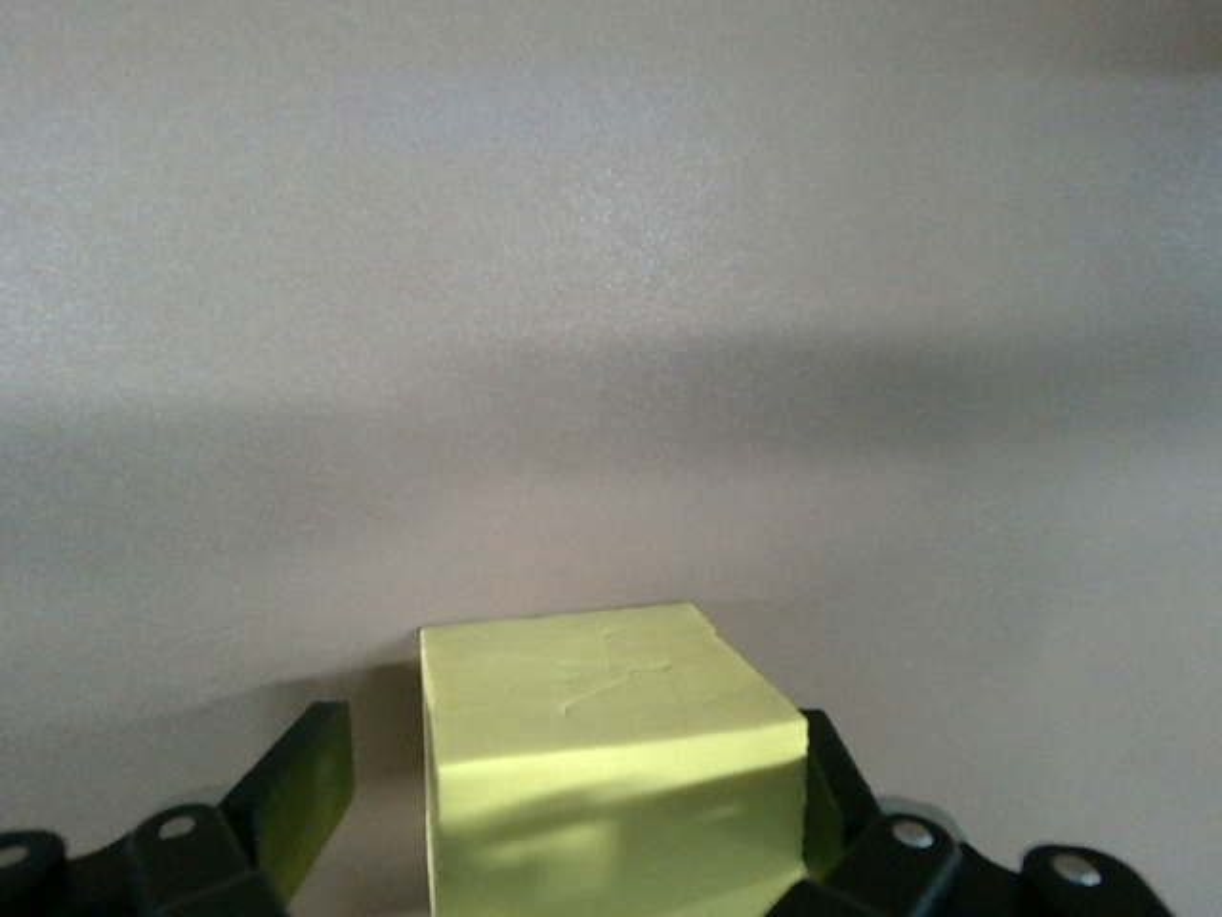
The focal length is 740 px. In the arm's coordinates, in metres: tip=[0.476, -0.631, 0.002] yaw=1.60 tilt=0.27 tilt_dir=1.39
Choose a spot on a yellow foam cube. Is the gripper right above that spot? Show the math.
Yellow foam cube: at (608, 761)
Spot straight below the gripper: (570, 746)
Gap right in the picture ≈ -0.003 m
Gap up in the picture ≈ 0.022 m, after correcting for the viewing angle (in raw pixels, the point is below the landing spot)
Picture right, in the arm's axes = (cos(yaw), sin(yaw)) = (cos(1.60), sin(1.60)) = (-0.029, 1.000)
Picture up, in the arm's axes = (-sin(yaw), cos(yaw)) = (-1.000, -0.029)
Move = gap right * picture right + gap up * picture up = -0.003 * (-0.029, 1.000) + 0.022 * (-1.000, -0.029) = (-0.022, -0.004) m
New position = tip + move = (0.476, -0.631) + (-0.022, -0.004) = (0.454, -0.635) m
Length of the move = sqrt((-0.022)^2 + (-0.004)^2) = 0.022 m
Lined up (within 0.02 m)? 0.022 >= 0.02, so no
